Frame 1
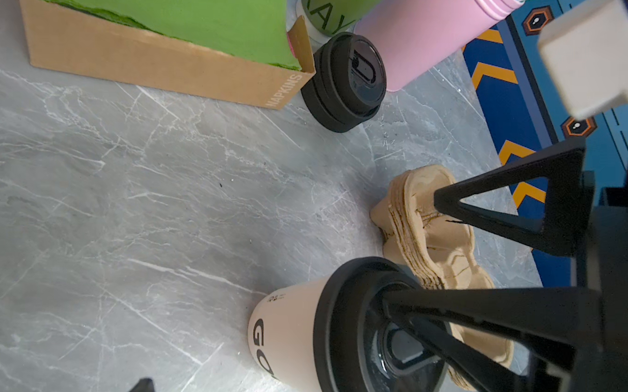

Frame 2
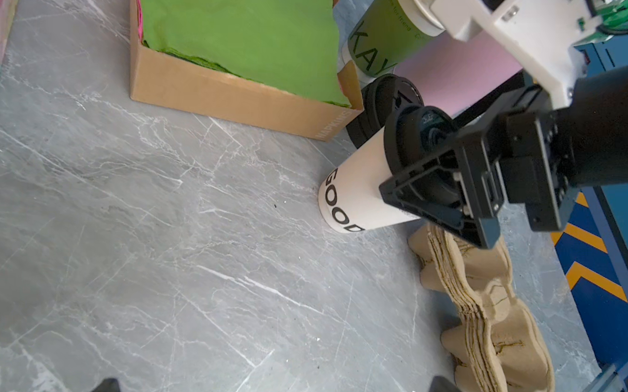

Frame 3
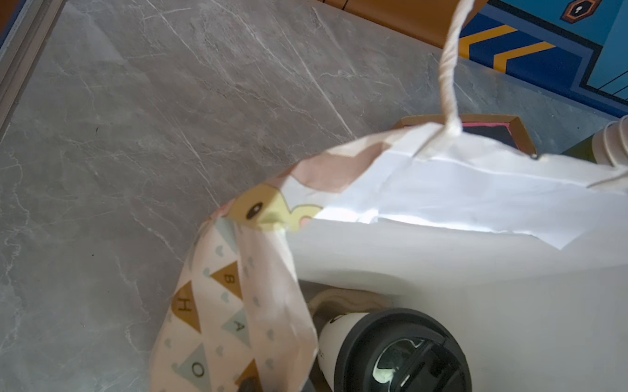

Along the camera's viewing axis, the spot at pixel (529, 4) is 555mm out.
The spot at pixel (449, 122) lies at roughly 95mm from the camera.
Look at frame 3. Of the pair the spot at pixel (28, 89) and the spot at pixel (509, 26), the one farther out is the spot at pixel (509, 26).
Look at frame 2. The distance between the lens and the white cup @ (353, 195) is 286mm.
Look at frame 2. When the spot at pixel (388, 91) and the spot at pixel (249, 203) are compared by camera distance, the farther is the spot at pixel (388, 91).
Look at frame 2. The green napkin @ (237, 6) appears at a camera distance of 278mm.
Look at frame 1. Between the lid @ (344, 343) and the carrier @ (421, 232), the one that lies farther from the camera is the carrier.
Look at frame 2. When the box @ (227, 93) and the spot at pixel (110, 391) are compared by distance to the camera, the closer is the spot at pixel (110, 391).
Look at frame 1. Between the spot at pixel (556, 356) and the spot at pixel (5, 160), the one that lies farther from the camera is the spot at pixel (5, 160).
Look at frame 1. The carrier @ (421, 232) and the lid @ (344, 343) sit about 184mm from each other.
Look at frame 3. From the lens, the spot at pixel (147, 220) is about 297mm away.
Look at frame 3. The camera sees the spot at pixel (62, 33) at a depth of 334mm.
